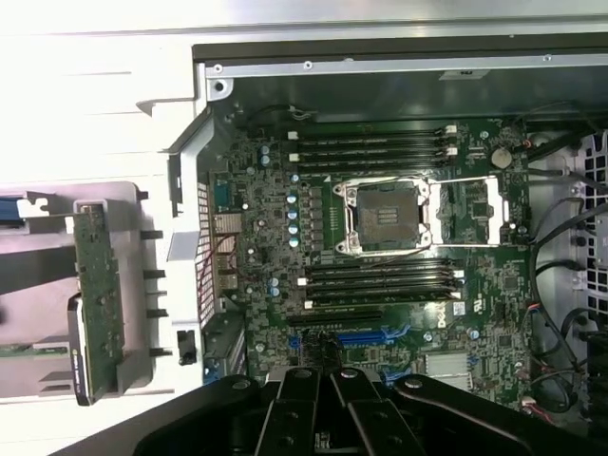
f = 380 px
> Which is the closer of the two, point (224, 85) or point (153, 23)?
point (224, 85)
> depth from camera for point (328, 326)
36 centimeters
> In three-dimensional space, how far apart are point (224, 85) and point (368, 291)?
23 centimeters
